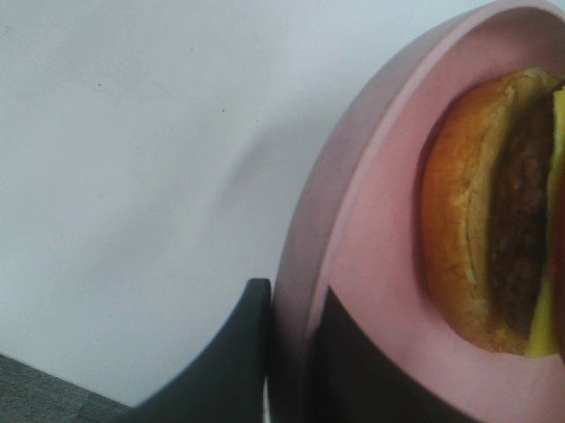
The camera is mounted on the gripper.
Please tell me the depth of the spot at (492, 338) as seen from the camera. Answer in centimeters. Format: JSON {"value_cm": 13.0}
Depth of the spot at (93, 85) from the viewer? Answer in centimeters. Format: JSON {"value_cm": 21.2}
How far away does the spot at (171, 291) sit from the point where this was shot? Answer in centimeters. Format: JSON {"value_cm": 24.4}
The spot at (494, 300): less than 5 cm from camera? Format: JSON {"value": false}
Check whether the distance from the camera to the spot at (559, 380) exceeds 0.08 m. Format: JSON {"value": true}
